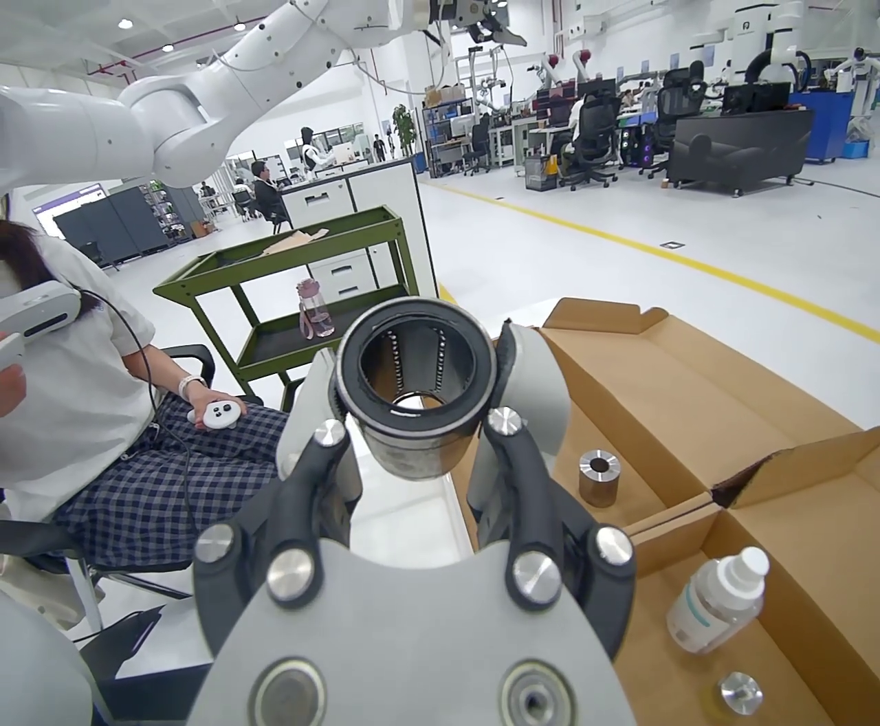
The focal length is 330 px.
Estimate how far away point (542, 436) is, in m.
0.098
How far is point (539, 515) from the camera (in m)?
0.067
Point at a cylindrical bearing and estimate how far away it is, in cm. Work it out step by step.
Pixel: (420, 447)
Edge pixels: (356, 421), (492, 341)
Apparent size = √((492 − 356)² + (421 − 341)²) = 158 px
Actual size ≈ 5.0 cm
Distance = focal length × actual size ÷ apparent size = 330 × 5.0 ÷ 158 = 10.4 cm
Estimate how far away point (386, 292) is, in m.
1.382
